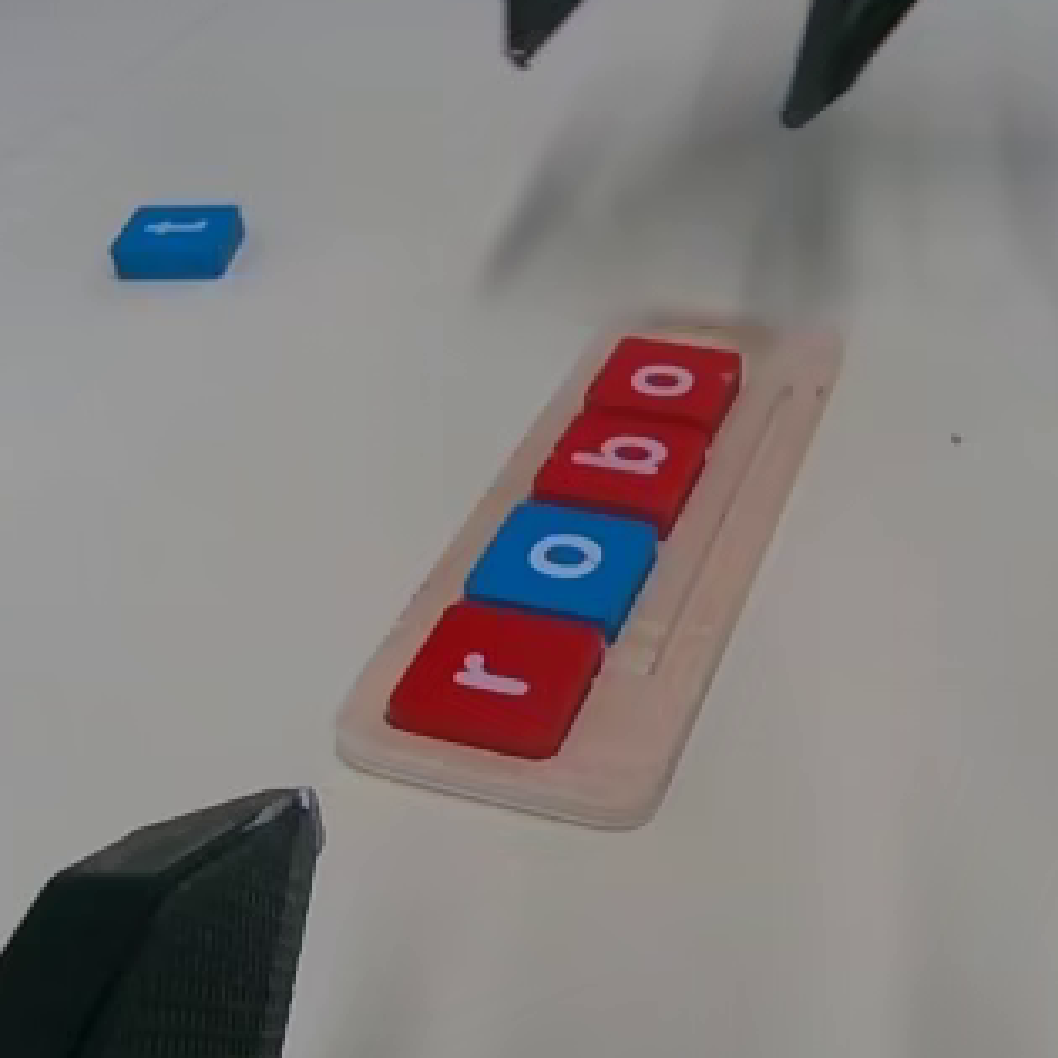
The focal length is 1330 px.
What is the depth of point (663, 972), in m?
0.21
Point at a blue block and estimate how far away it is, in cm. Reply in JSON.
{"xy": [559, 559], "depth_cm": 27.9}
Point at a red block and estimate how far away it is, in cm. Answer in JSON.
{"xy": [498, 683], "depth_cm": 25.2}
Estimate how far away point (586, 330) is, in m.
0.37
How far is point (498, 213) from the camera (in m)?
0.42
